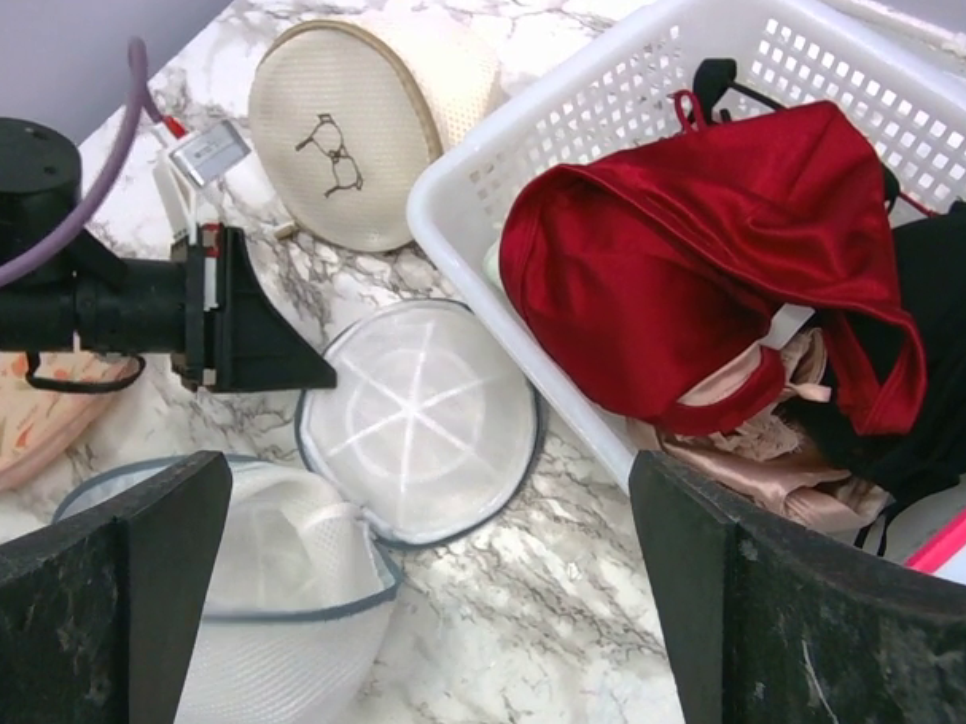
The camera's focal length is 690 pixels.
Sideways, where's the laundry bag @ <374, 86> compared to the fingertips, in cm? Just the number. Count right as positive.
-4
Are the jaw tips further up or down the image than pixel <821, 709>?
Up.
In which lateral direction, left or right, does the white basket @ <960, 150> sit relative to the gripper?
right
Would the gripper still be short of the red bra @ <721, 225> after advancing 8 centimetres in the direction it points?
Yes.
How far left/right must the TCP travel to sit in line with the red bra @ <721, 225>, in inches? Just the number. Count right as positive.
+5
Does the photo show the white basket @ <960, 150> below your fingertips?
No.
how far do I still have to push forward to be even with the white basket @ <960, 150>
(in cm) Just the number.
23
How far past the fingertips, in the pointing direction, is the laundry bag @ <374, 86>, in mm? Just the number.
350
